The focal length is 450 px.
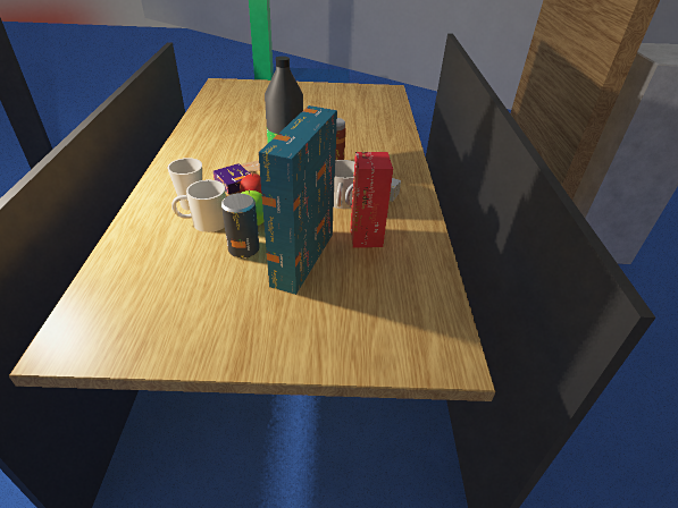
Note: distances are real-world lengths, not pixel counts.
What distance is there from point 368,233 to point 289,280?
0.704 ft

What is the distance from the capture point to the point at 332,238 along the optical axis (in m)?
1.006

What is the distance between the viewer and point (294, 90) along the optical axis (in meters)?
1.006

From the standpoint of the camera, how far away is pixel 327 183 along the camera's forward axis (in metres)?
0.884

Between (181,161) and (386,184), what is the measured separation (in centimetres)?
49.3

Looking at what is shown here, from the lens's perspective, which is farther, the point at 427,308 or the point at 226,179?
the point at 226,179

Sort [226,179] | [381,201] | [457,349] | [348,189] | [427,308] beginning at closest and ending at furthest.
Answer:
1. [457,349]
2. [427,308]
3. [381,201]
4. [348,189]
5. [226,179]

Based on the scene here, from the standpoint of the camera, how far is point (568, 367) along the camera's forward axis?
30.00 inches

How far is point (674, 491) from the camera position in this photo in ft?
4.297

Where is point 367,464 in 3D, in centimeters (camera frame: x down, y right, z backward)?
(61.9, 8.3, -133.1)

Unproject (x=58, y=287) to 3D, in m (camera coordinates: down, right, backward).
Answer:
(0.076, -0.639, -1.024)

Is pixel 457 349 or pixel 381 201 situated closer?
pixel 457 349

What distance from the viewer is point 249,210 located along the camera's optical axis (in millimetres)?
874

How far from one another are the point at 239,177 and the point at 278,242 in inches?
16.15

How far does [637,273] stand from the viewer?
6.737ft

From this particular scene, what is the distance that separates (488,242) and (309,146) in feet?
2.036

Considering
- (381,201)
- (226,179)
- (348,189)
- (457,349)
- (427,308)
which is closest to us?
(457,349)

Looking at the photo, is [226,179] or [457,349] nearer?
[457,349]

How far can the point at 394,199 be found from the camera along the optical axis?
3.739 feet

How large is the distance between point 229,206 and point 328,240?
23.4 centimetres

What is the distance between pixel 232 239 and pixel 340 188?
10.95 inches

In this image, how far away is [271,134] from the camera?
105.9 centimetres

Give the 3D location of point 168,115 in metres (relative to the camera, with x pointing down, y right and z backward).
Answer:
(-0.517, -0.633, -1.679)
